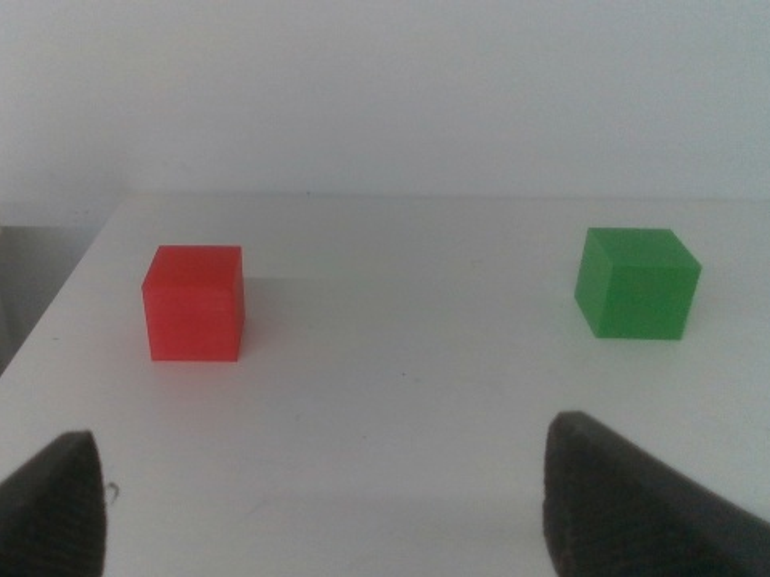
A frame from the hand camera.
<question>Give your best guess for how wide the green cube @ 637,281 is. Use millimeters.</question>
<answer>70 mm wide.</answer>
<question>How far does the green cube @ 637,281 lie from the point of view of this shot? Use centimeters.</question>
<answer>The green cube @ 637,281 sits about 42.0 cm away.</answer>
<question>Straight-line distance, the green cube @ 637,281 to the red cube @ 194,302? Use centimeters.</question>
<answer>Approximately 25.3 cm.</answer>
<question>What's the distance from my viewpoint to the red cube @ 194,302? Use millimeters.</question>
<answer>I'd say 402 mm.</answer>
